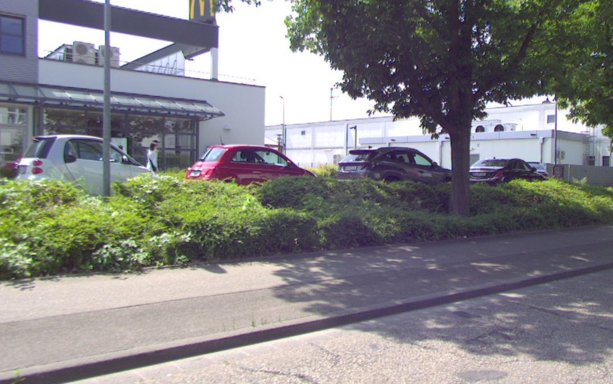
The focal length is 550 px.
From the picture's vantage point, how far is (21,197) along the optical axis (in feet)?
27.5

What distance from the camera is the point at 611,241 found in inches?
474

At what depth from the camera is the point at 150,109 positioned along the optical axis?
85.2 feet

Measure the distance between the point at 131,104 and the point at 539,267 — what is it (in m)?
21.1

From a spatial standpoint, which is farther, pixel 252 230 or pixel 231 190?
pixel 231 190

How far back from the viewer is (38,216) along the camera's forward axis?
8.07m

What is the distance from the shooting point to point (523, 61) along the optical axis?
586 inches

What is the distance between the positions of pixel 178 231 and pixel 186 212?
77cm

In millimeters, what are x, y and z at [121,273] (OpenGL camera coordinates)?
(-2387, -1017, -7330)

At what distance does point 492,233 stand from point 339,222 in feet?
14.8

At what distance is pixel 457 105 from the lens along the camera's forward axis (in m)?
13.6

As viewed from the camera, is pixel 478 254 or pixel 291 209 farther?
pixel 291 209

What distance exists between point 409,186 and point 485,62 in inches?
140

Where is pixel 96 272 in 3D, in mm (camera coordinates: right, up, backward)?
(-2702, -996, -7326)

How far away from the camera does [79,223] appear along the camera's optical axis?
7.66 metres

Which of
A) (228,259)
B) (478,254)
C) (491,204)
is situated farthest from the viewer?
(491,204)

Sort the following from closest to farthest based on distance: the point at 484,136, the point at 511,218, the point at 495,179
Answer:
the point at 511,218 → the point at 495,179 → the point at 484,136

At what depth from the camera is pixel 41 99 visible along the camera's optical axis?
2156cm

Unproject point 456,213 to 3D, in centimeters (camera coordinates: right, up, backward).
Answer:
(382, -51, -1384)

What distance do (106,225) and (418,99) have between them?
8406 mm

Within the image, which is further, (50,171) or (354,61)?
(354,61)

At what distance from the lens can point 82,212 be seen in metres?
8.55

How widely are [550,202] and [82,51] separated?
22.7 metres
